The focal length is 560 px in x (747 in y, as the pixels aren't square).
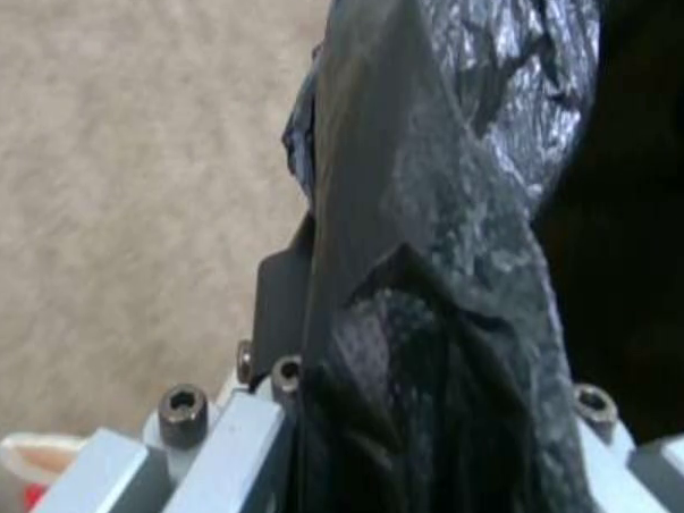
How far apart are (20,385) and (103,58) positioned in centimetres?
31.5

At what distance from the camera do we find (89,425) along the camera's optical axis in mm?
406

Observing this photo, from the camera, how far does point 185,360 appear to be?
1.560ft

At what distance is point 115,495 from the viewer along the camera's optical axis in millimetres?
83

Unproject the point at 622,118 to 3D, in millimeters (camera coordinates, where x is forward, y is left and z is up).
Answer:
(184, -89, 33)

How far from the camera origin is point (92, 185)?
0.511m

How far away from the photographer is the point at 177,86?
2.093 feet

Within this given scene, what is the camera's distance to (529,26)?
0.116 metres

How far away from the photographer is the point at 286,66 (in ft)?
2.542

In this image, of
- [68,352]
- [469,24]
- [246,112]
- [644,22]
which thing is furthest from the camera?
[246,112]

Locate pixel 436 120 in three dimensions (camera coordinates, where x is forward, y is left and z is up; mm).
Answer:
(96, -16, 17)

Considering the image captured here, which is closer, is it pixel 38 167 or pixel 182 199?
pixel 38 167

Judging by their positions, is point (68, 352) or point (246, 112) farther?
point (246, 112)

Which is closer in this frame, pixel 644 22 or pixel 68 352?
pixel 644 22

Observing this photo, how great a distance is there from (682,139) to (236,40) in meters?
0.645

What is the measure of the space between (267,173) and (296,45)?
23.5 centimetres

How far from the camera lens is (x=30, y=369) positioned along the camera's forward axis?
1.320 feet

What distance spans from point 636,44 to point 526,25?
75mm

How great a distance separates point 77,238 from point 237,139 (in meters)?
0.226

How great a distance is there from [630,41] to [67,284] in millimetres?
428

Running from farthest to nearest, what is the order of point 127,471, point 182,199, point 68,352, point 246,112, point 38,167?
1. point 246,112
2. point 182,199
3. point 38,167
4. point 68,352
5. point 127,471

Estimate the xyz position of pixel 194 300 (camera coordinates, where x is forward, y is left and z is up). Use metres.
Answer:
(0.511, 0.139, -0.030)

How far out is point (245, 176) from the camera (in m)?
0.626
